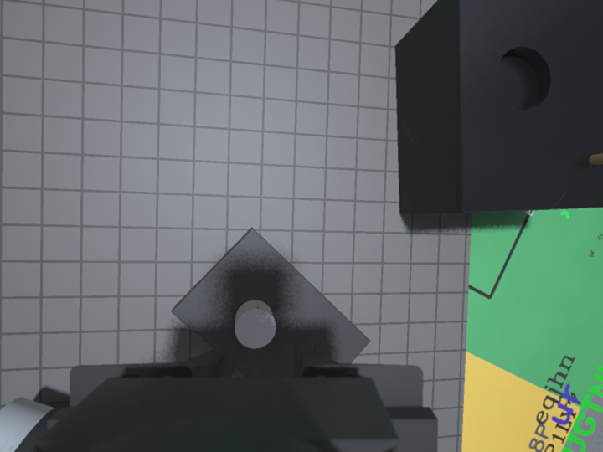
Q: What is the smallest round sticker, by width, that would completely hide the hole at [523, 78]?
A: 0.027 m
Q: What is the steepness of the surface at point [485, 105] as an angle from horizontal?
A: 0°
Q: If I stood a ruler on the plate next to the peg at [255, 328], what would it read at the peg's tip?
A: 0.017 m
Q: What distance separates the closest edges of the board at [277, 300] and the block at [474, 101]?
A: 0.066 m
